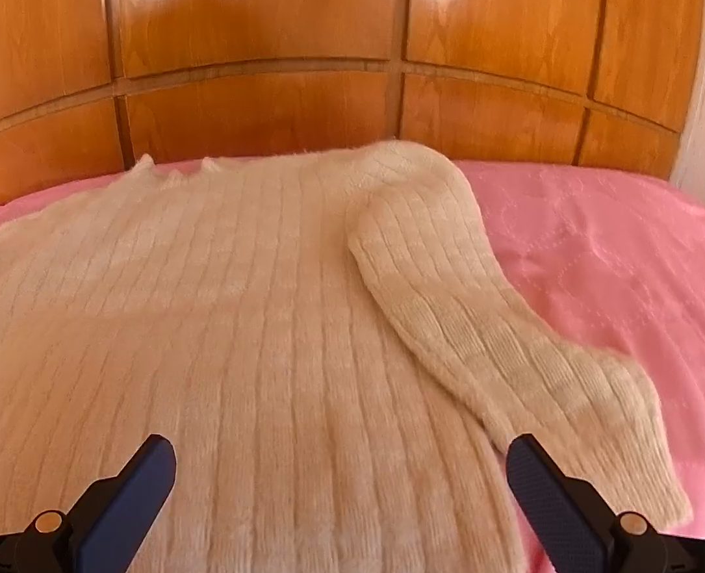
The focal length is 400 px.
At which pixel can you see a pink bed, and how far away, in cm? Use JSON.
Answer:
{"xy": [663, 297], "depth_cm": 31.3}

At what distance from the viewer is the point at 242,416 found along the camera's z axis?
0.620 feet

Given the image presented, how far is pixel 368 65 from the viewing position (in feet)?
1.588

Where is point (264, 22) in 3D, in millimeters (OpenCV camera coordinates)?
(-105, -335, 413)

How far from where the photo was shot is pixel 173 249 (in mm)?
307

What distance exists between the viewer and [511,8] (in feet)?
1.500

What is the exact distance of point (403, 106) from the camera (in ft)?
1.738

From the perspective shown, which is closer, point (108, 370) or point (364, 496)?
point (364, 496)

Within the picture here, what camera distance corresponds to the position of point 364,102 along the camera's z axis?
514 mm

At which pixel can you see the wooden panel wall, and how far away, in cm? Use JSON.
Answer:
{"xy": [262, 23], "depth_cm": 41.3}

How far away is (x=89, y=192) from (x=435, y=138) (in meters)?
0.478

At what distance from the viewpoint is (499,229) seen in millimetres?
382

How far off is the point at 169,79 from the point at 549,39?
1.858 ft

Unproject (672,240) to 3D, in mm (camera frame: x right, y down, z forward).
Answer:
(437, -76, 414)

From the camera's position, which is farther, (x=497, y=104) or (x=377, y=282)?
(x=497, y=104)

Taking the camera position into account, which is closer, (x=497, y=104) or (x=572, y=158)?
(x=497, y=104)

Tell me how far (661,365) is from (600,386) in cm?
9.2

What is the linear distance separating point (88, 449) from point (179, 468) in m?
0.054

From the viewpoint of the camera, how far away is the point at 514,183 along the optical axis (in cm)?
48.5
